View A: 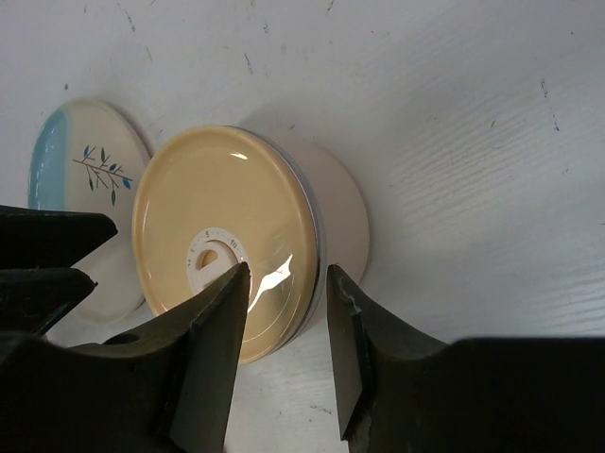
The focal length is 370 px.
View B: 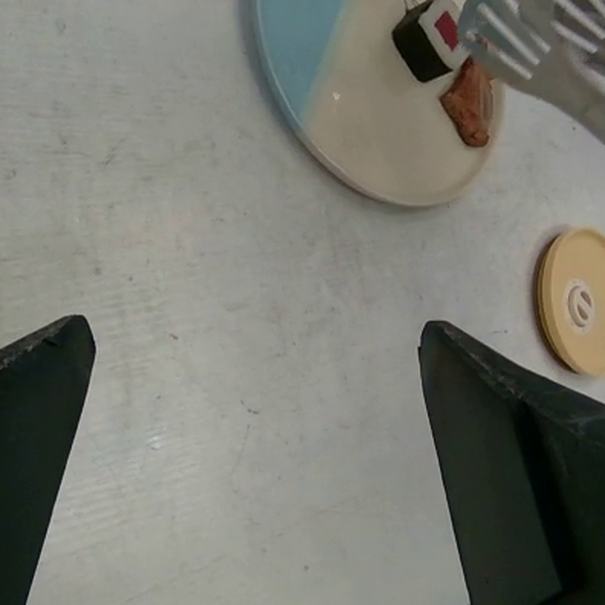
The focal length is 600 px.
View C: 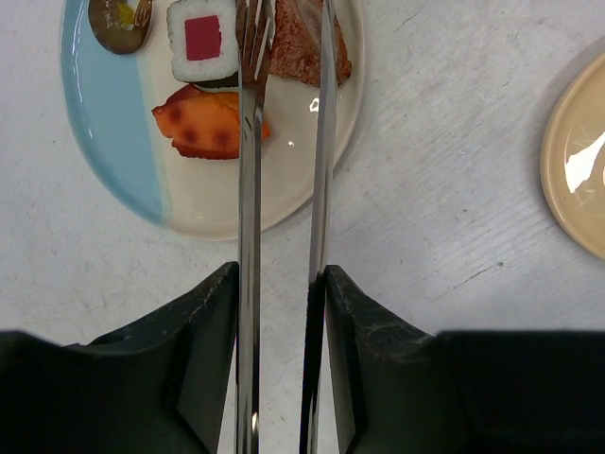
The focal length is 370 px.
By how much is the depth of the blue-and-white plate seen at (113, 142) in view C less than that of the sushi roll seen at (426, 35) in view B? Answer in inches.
4 inches
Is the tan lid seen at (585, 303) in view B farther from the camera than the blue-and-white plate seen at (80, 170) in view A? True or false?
true
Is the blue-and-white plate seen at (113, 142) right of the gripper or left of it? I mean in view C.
left
